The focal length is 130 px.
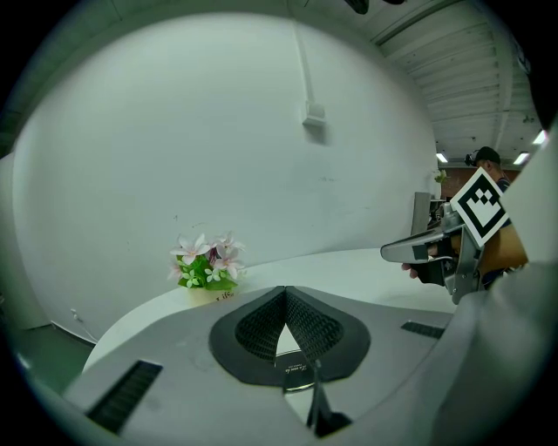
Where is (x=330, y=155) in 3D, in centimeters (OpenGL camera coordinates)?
(21.0, 28.2, -49.9)

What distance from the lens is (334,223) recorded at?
56.5 centimetres

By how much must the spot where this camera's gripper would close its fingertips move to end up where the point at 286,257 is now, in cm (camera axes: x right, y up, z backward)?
(1.5, -8.9, -41.4)

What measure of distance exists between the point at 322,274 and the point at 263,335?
14.83 inches

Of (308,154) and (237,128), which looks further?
(308,154)

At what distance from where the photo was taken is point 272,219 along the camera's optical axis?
477 millimetres

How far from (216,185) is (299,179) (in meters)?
0.295

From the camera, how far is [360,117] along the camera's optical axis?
0.511 m

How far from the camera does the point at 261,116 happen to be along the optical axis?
391 mm

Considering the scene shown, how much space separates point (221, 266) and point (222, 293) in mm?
98

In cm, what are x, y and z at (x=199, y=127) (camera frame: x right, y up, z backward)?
(-27.1, 31.6, -34.0)

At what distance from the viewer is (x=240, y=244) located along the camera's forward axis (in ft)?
0.966

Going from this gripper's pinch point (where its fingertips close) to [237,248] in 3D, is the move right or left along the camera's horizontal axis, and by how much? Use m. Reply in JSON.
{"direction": "left", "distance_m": 0.102}

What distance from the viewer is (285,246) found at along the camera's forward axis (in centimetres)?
51.4

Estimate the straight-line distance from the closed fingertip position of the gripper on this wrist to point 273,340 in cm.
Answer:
5.0

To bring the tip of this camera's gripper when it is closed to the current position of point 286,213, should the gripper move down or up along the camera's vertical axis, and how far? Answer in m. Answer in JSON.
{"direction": "up", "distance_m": 0.086}

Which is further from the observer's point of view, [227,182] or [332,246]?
[332,246]

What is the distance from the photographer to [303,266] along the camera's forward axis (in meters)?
0.462

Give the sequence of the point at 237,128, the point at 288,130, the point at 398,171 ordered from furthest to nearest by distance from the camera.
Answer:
the point at 398,171 → the point at 288,130 → the point at 237,128

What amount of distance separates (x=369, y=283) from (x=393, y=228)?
66.9cm

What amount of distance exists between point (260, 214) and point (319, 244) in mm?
290

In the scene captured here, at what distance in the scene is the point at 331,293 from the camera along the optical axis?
1.044 feet

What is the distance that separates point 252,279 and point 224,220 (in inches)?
8.52

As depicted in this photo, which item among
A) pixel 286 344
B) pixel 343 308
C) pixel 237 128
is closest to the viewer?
pixel 343 308

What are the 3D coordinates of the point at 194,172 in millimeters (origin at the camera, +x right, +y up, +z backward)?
(-279, 165, -369)

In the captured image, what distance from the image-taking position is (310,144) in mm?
465
